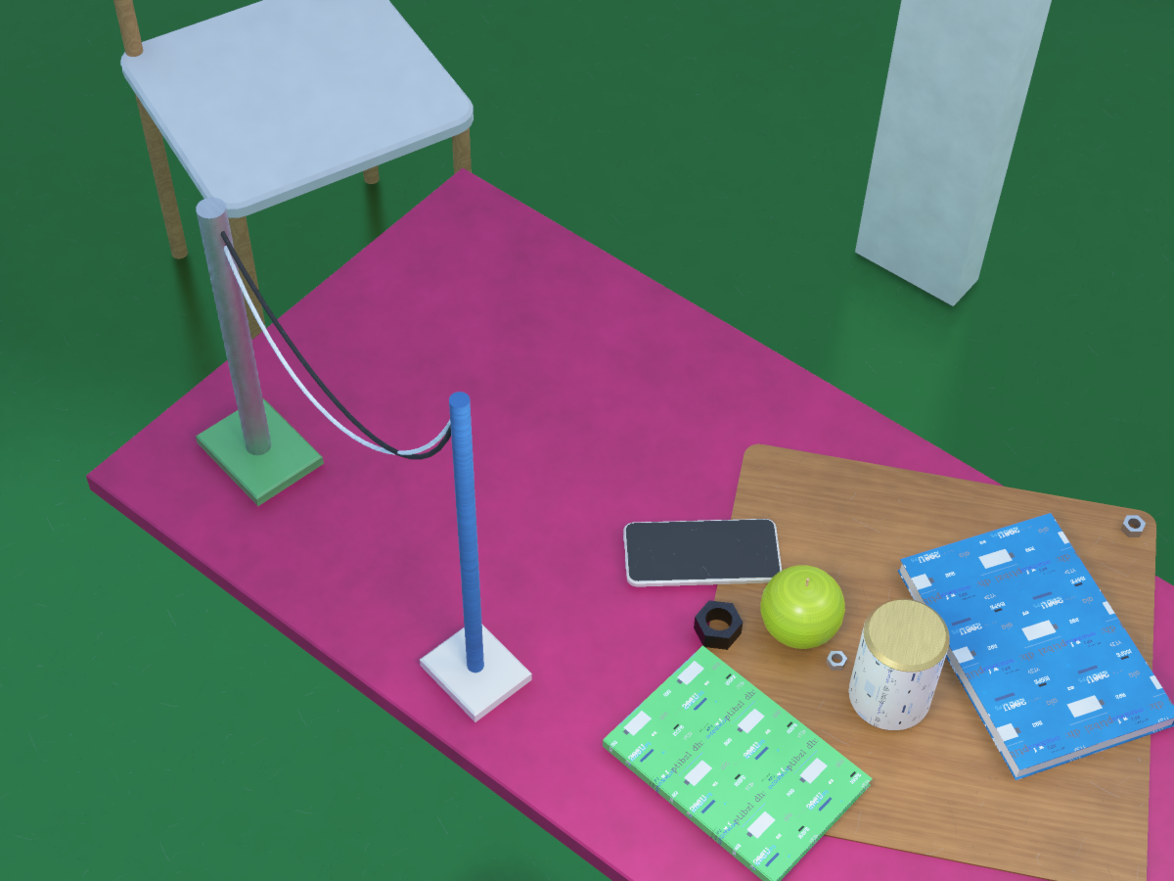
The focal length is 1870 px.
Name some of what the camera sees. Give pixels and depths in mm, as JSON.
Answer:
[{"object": "phone", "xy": [700, 552], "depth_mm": 1776}]

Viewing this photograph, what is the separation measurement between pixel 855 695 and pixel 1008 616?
17.4 centimetres

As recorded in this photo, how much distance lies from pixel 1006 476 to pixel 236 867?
1.362 m

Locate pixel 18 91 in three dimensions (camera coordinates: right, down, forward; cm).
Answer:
(-109.0, -66.8, 357.3)

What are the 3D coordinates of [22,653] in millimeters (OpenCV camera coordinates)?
(-849, 320, 2804)

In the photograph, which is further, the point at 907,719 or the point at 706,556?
the point at 706,556

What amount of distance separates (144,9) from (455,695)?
2.451m

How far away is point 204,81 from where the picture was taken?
2.914 metres

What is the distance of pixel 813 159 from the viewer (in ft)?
11.456

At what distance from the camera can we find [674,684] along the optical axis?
5.515 ft

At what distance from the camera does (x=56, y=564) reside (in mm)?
2904

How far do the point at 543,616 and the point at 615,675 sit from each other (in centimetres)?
9.3

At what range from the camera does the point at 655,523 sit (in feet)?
5.892

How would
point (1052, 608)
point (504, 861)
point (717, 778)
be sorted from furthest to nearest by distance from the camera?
point (504, 861) > point (1052, 608) > point (717, 778)

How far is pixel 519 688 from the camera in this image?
1.690 metres

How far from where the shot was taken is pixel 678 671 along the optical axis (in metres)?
1.690

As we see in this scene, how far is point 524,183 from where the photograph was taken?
3.440m

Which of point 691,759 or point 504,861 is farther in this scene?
point 504,861
